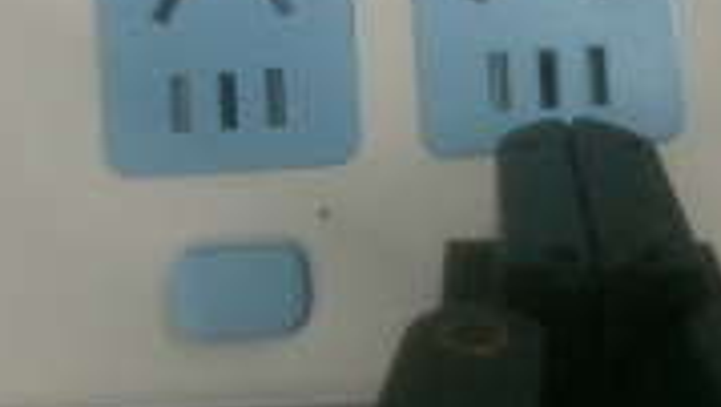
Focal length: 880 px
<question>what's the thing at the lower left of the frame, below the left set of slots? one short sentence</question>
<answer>It's a light blue rounded rectangular button, likely a switch.</answer>
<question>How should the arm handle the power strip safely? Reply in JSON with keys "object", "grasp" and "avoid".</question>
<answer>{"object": "power strip", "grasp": "hold the plastic casing by its outer edges", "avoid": "putting the fingertips or anything metal into the socket slots"}</answer>
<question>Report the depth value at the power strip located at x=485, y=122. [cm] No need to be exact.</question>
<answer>11 centimeters</answer>
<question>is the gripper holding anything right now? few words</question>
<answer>Nothing, the jaws are closed and empty</answer>
